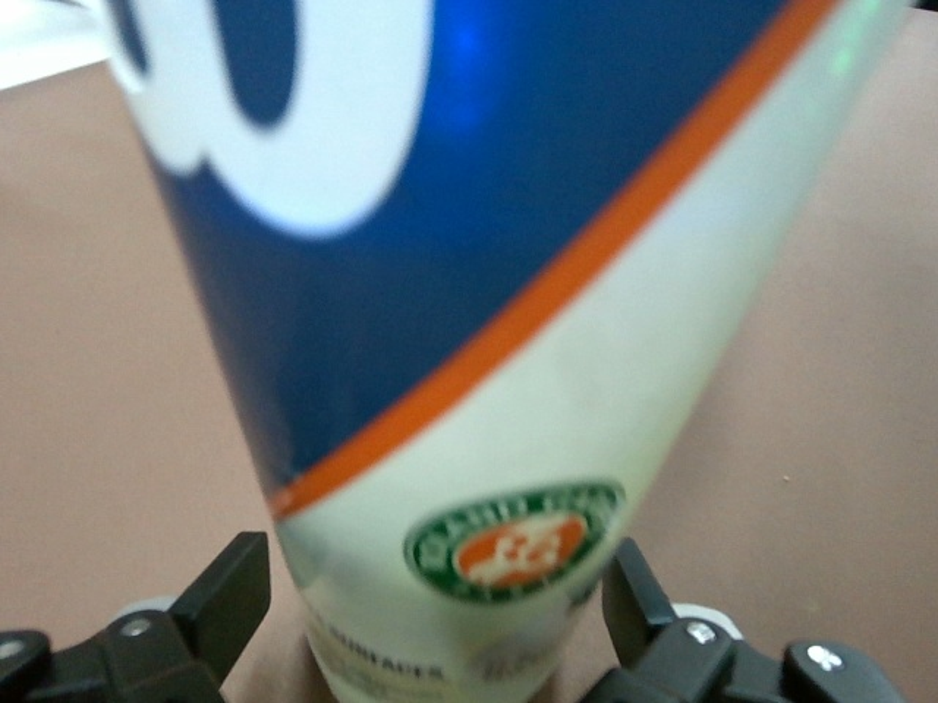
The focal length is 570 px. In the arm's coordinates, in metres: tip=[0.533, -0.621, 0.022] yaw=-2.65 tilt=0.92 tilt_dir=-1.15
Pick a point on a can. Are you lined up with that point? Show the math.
Can: pixel (484, 366)
Going straight down, the gripper lands at: (435, 608)
Gap right in the image ≈ 0.004 m
Gap up in the image ≈ -0.022 m (measured in the arm's xy plane; from this camera angle, the point appears above the landing spot)
Image right, in the arm's axes = (cos(yaw), sin(yaw)) = (cos(-2.65), sin(-2.65)) = (-0.882, -0.472)
Image up, in the arm's axes = (-sin(yaw), cos(yaw)) = (0.472, -0.882)
Move = gap right · image right + gap up · image up = 0.004 · (-0.882, -0.472) + (-0.022) · (0.472, -0.882) = (-0.014, 0.018) m
Target = tip + move = (0.533, -0.621) + (-0.014, 0.018) = (0.519, -0.603) m
Distance to move = √((-0.014)² + 0.018²) = 0.023 m
Lined up (within 0.02 m)? 0.023 ≥ 0.02, so no
